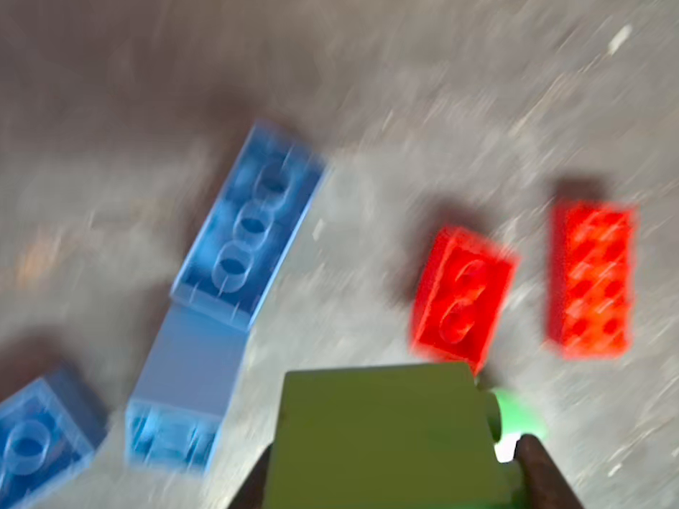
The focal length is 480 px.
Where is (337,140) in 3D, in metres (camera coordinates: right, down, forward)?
(0.000, -0.048, 0.211)

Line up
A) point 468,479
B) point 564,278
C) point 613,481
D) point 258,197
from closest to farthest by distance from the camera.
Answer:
point 468,479 < point 258,197 < point 564,278 < point 613,481

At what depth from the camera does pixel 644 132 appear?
0.735 ft

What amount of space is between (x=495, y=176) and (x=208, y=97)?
0.433 feet

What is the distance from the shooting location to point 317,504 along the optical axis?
0.077 metres

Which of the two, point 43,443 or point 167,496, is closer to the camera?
point 43,443

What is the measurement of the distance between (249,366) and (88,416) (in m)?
0.059

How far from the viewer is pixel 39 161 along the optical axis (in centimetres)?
20.2

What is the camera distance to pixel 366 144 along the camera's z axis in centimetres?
21.3

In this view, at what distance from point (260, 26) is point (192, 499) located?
18.8 centimetres

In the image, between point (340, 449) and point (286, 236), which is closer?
point (340, 449)

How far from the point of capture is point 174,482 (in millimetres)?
225

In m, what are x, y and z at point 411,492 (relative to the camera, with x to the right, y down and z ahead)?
(0.011, 0.033, 0.077)

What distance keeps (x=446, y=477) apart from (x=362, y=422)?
0.017 m

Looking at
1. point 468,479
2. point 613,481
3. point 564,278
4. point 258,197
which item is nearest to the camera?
point 468,479

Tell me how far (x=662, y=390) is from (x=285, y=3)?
257 mm

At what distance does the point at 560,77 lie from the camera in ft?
0.709

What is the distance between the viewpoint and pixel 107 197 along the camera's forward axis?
8.13 inches

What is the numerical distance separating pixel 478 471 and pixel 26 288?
0.193m

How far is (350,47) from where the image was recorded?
0.206m

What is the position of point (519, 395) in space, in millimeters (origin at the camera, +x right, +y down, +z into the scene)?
(89, 63, 237)

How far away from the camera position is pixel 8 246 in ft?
0.674

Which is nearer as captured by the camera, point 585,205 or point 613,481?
point 585,205
